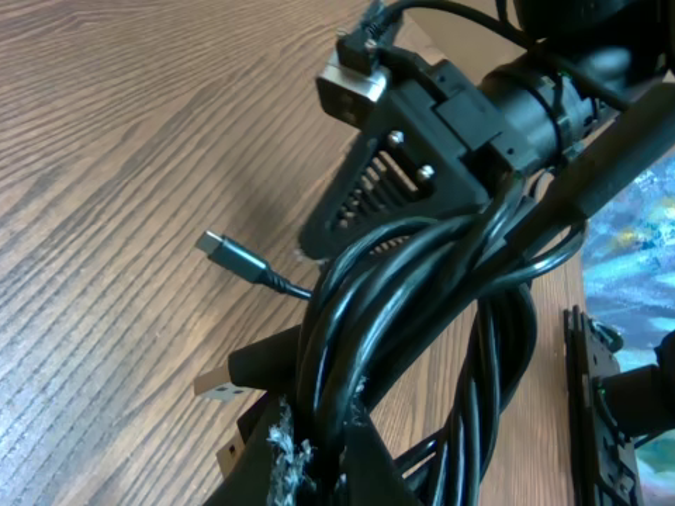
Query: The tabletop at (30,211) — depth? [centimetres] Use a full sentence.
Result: From the lens, the tabletop at (30,211) is about 23.3 centimetres away.
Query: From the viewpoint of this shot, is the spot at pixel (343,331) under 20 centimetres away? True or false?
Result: true
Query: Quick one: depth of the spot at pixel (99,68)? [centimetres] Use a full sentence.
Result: From where the picture was taken, the spot at pixel (99,68) is about 31.0 centimetres away.
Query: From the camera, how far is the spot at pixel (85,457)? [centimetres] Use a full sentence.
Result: From where the picture was taken, the spot at pixel (85,457) is about 19.7 centimetres away.
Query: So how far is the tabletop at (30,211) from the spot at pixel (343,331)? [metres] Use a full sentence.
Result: A string stretched from the tabletop at (30,211) to the spot at pixel (343,331) would measure 0.220 metres.
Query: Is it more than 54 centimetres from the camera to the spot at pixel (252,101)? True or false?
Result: false
